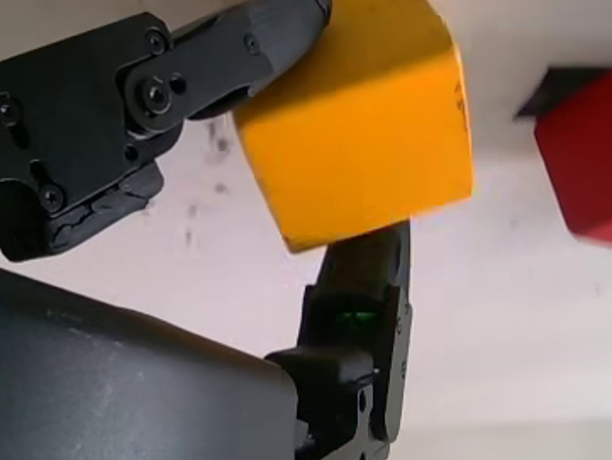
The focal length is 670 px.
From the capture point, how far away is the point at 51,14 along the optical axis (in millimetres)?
170

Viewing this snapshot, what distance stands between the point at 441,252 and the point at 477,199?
47mm

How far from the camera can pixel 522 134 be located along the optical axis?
250 millimetres

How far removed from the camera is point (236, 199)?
0.879 feet

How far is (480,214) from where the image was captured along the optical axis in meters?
0.300

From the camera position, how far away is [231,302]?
0.355 m

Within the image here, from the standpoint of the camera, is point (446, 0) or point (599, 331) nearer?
point (446, 0)

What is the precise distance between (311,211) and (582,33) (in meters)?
0.111

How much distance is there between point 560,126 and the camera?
233 millimetres

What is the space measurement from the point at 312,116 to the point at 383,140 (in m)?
0.017

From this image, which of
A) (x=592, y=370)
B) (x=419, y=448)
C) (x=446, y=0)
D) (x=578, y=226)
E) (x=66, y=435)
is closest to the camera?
(x=66, y=435)

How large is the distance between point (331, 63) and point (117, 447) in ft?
0.307

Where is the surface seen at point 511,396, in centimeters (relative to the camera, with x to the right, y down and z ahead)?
(17.1, 14.0, 58.5)

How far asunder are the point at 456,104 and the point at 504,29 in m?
0.076

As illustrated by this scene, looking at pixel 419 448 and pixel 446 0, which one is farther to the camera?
pixel 419 448

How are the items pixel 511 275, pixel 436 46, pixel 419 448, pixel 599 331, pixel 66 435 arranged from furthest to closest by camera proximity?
pixel 419 448 > pixel 599 331 > pixel 511 275 > pixel 436 46 > pixel 66 435

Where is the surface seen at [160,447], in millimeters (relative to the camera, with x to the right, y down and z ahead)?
(-16, 24, 73)

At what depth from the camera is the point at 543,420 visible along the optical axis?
0.678 meters

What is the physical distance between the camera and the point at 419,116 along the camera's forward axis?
0.139 meters

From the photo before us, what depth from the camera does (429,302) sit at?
0.384m

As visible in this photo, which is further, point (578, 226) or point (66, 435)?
point (578, 226)

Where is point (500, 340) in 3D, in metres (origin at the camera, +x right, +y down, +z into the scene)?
(0.126, 0.072, 0.452)

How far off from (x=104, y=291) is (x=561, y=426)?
0.560 metres
